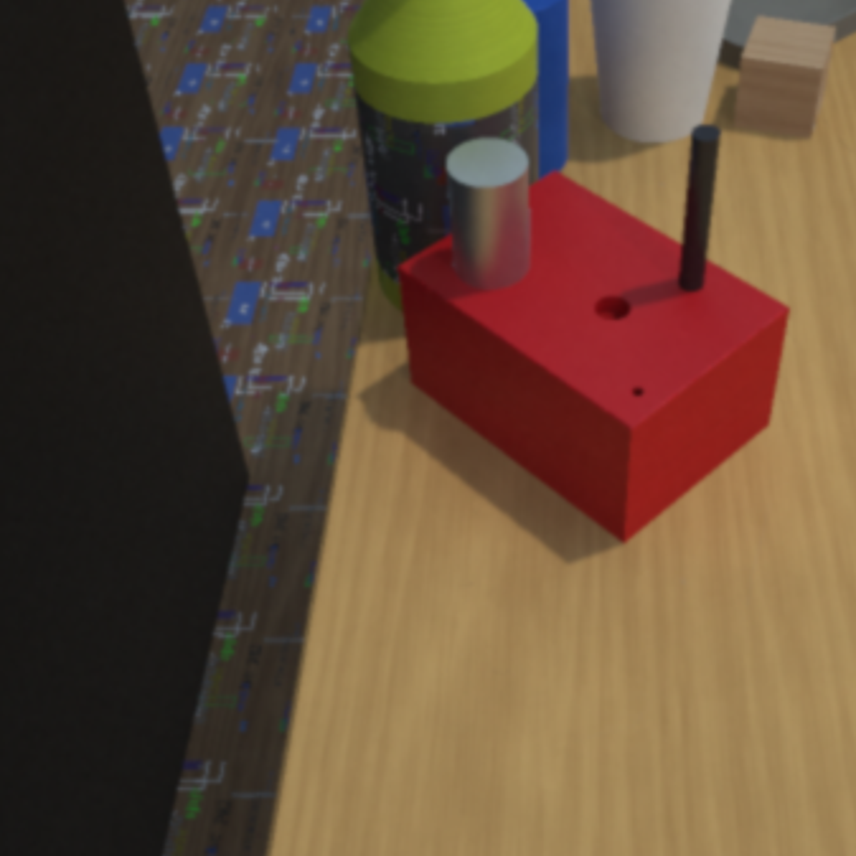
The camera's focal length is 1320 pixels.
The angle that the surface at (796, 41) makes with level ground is 0°.
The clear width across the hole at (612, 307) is 1.3 centimetres.
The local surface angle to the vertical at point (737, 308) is 90°.
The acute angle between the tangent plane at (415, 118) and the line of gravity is 0°.
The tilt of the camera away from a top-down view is 43°.
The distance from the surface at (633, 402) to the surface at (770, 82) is 24.8 centimetres.
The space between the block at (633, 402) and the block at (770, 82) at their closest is 14.2 centimetres.
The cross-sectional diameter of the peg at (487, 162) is 2.7 centimetres.
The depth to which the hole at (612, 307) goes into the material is 0.7 centimetres.
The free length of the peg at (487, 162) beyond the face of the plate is 4.4 centimetres.
